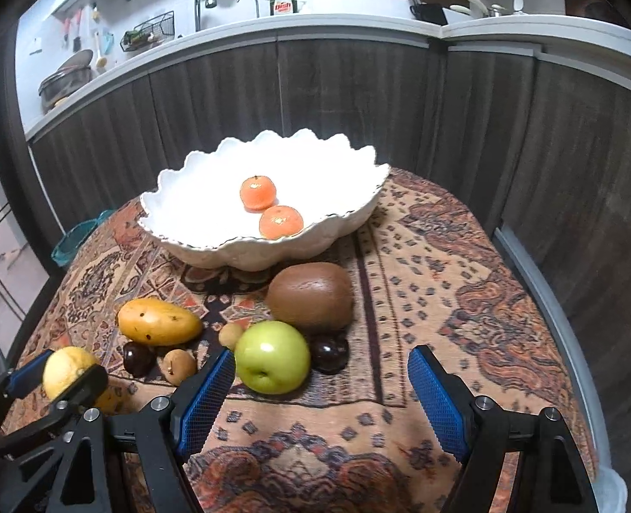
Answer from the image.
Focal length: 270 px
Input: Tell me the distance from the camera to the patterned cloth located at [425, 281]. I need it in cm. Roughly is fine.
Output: ~23 cm
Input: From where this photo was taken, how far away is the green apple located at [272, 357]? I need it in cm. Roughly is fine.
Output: ~14 cm
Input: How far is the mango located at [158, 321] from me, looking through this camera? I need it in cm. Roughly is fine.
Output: ~17 cm
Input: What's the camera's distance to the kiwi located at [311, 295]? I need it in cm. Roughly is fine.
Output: ~17 cm
